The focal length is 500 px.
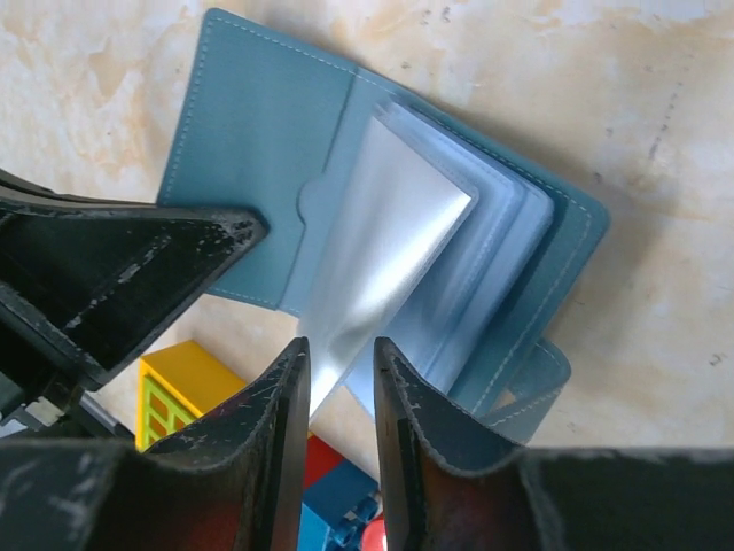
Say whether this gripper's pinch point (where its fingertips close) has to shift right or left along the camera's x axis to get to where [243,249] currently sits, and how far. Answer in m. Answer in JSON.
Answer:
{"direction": "left", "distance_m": 0.041}

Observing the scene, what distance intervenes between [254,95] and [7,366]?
122 mm

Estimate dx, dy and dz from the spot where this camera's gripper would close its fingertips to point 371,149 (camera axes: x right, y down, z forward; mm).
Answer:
(9, -63, 18)

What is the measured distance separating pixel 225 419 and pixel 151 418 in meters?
0.197

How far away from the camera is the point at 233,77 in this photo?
7.01 inches

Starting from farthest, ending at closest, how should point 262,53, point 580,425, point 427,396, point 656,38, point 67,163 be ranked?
point 67,163 → point 262,53 → point 580,425 → point 656,38 → point 427,396

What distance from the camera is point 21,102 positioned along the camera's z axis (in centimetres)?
35.1

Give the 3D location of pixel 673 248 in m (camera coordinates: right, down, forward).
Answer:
(0.079, -0.007, 0.128)

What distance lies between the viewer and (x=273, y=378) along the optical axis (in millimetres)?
107

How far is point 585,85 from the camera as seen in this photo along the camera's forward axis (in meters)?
0.133

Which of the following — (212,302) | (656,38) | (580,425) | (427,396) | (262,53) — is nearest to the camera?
(427,396)

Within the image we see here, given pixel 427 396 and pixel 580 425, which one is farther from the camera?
pixel 580 425

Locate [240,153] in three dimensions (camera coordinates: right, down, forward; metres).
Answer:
(-0.048, -0.046, 0.187)

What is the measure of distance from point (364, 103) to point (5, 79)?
13.34 inches

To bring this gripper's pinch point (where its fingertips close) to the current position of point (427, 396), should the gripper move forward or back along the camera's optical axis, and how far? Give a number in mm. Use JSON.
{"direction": "back", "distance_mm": 50}

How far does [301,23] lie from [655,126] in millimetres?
128

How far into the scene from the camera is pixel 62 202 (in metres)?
0.168

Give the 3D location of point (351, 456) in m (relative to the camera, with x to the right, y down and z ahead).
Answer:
(-0.007, 0.079, 0.217)

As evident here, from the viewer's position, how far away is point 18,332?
15.9 cm

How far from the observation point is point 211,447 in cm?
7.0

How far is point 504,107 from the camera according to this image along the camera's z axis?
0.147 meters

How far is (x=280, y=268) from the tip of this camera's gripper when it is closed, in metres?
0.066

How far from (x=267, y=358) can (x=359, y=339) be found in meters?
0.102

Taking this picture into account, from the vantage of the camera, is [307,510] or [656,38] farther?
[307,510]

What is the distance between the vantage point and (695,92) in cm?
11.9

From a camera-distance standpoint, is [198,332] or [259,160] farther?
[198,332]

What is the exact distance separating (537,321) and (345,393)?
9.6cm
